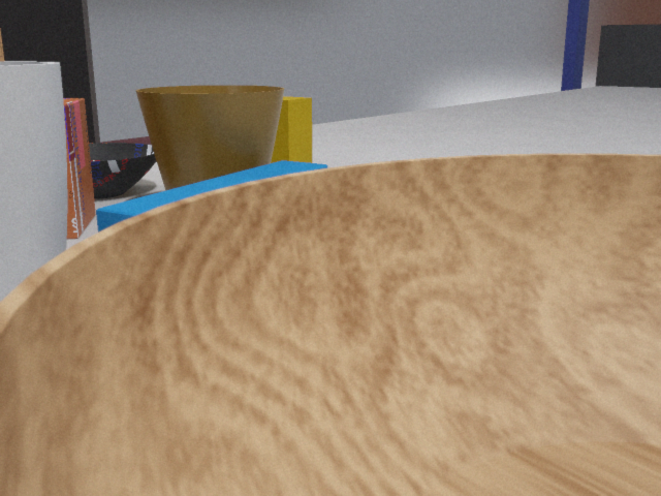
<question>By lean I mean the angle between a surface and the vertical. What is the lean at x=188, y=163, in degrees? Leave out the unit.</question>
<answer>13</answer>
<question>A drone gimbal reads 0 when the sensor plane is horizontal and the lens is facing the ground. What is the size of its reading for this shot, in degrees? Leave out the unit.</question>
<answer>74</answer>
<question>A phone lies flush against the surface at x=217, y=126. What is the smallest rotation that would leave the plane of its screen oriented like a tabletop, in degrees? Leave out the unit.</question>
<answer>78</answer>
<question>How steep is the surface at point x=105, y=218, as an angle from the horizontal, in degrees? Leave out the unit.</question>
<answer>90</answer>
